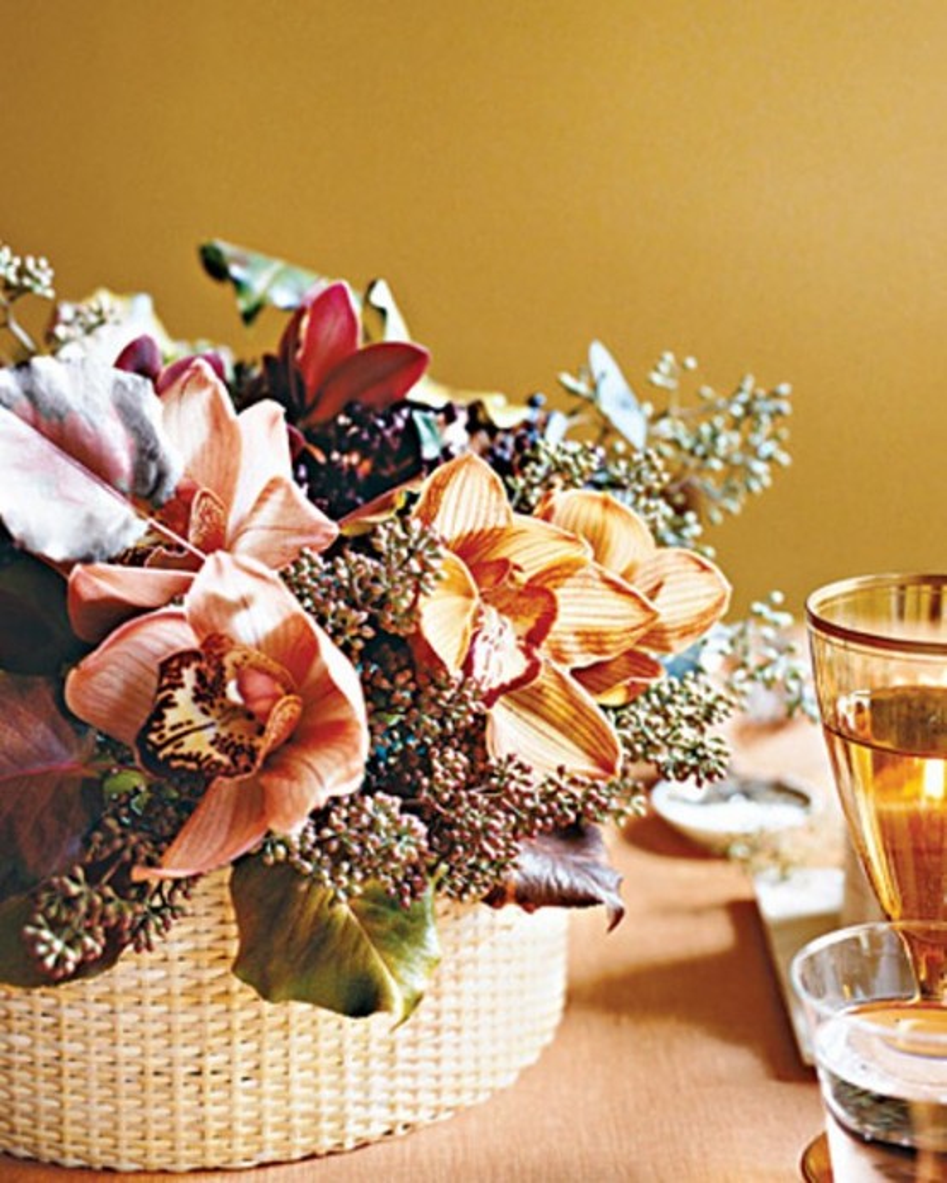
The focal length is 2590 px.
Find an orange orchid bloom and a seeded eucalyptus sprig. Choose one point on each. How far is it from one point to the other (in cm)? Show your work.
Orange orchid bloom: pixel (229, 710), depth ≈ 81.9 cm
Seeded eucalyptus sprig: pixel (110, 884), depth ≈ 84.7 cm
Offset across the image ≈ 7.2 cm
Depth offset = 84.7 - 81.9 = 2.8 cm
Distance = sqrt(offset across the image^2 + depth offset^2) = sqrt(7.2^2 + 2.8^2) = 7.7 cm
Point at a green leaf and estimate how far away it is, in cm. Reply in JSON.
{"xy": [330, 944], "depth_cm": 85.7}
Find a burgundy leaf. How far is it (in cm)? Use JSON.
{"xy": [563, 874], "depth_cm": 93.0}
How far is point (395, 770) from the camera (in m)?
0.882
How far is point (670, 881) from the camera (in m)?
1.201
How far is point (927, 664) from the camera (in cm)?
83.5
